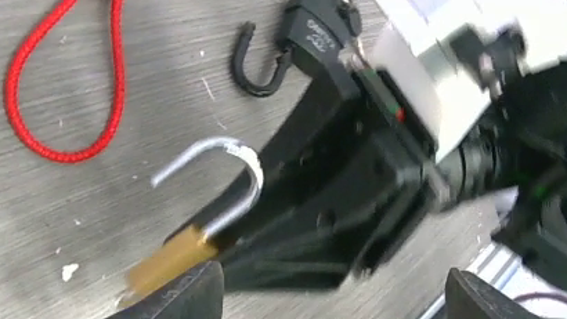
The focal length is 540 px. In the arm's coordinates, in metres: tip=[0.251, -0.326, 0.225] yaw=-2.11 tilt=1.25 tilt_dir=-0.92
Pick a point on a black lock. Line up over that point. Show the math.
Black lock: pixel (320, 22)
Going straight down, the gripper lands at: (37, 294)
Offset right in the picture: about 0.172 m
Offset up in the picture: about 0.221 m
Picture right, in the arm's axes = (cos(yaw), sin(yaw)) = (cos(-2.11), sin(-2.11)) = (-0.513, -0.858)
Picture up, in the arm's axes = (-sin(yaw), cos(yaw)) = (0.858, -0.513)
Move = offset right * picture right + offset up * picture up = 0.172 * (-0.513, -0.858) + 0.221 * (0.858, -0.513) = (0.101, -0.261) m
Target = tip + move = (0.251, -0.326) + (0.101, -0.261) = (0.352, -0.587) m
Distance to move = sqrt(0.101^2 + (-0.261)^2) = 0.280 m
Lined up before the move (within 0.02 m)? 0.280 >= 0.02, so no
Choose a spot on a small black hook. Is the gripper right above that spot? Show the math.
Small black hook: pixel (282, 61)
Going straight down, the gripper lands at: (37, 294)
Offset right in the picture: about 0.145 m
Offset up in the picture: about 0.181 m
Picture right, in the arm's axes = (cos(yaw), sin(yaw)) = (cos(-2.11), sin(-2.11)) = (-0.513, -0.858)
Picture up, in the arm's axes = (-sin(yaw), cos(yaw)) = (0.858, -0.513)
Move = offset right * picture right + offset up * picture up = 0.145 * (-0.513, -0.858) + 0.181 * (0.858, -0.513) = (0.081, -0.217) m
Target = tip + move = (0.251, -0.326) + (0.081, -0.217) = (0.332, -0.543) m
Distance to move = sqrt(0.081^2 + (-0.217)^2) = 0.232 m
Lined up (within 0.02 m)? 0.232 >= 0.02, so no
